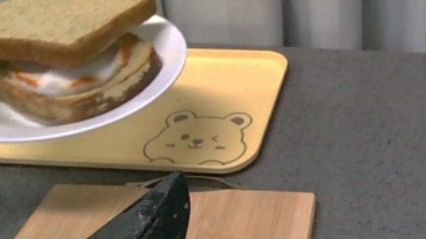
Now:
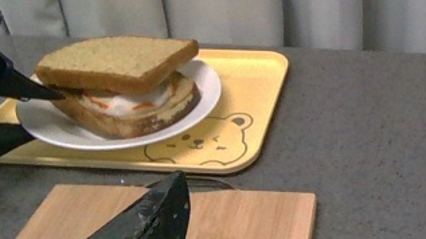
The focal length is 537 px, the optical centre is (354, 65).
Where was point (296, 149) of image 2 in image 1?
[295, 149]
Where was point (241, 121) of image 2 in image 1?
[240, 121]
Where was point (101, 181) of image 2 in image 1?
[100, 181]
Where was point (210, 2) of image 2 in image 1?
[209, 1]
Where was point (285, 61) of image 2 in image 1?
[284, 60]
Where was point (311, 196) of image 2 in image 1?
[310, 196]
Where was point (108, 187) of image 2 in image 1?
[107, 187]
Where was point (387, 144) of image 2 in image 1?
[386, 143]
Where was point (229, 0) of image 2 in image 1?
[228, 0]
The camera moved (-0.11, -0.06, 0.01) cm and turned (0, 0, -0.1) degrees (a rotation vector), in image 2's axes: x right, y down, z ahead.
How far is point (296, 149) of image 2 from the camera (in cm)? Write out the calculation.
In image 1: (295, 149)
Lens distortion: small
With the camera's turn undone = (295, 149) rotated by (0, 0, 0.1) degrees = (295, 149)
Parallax in x = 295 − 296 = -1 px, too small to triangulate
Depth by eye ≈ 55.0 cm
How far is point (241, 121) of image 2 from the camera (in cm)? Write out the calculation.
In image 1: (240, 121)
Lens distortion: small
With the camera's turn undone = (240, 121) rotated by (0, 0, 0.1) degrees = (240, 121)
Parallax in x = 240 − 241 = -1 px, too small to triangulate
Depth by eye ≈ 58.8 cm
